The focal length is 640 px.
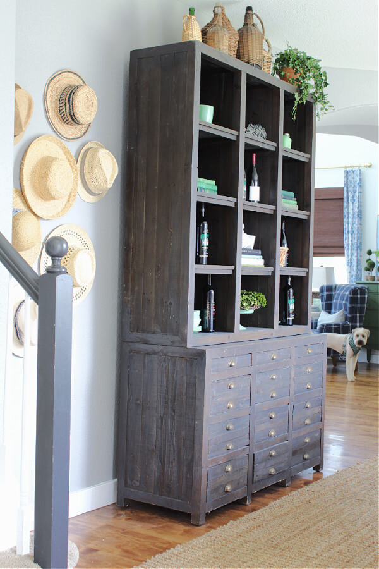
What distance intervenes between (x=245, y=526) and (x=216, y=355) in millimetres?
797

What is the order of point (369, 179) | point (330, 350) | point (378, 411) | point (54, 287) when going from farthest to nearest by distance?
1. point (369, 179)
2. point (330, 350)
3. point (378, 411)
4. point (54, 287)

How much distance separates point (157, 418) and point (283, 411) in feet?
2.87

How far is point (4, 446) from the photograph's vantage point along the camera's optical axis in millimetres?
2100

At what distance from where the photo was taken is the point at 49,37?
2.95 meters

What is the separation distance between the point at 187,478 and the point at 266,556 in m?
0.54

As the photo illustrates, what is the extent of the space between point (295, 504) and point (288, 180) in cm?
206

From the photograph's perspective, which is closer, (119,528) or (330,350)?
(119,528)

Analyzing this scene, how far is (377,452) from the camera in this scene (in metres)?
4.30

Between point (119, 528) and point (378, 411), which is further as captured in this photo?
point (378, 411)

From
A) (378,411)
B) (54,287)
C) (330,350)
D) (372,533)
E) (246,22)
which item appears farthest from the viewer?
(330,350)

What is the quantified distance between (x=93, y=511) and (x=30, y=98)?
1993 millimetres

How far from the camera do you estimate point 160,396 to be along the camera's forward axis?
313cm

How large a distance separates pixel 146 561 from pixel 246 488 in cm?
89

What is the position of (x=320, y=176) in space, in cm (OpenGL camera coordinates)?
(204, 169, -998)

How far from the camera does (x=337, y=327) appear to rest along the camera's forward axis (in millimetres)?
7812

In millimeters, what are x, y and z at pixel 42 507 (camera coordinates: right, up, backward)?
(-435, -659, -1890)

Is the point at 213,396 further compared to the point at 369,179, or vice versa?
the point at 369,179

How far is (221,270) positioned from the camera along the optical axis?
331 cm

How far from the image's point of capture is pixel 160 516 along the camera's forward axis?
3125 millimetres

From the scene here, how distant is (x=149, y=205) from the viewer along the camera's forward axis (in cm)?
321

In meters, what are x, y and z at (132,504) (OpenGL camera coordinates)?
(-0.29, -1.13, -3.30)

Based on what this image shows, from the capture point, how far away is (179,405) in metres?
3.06
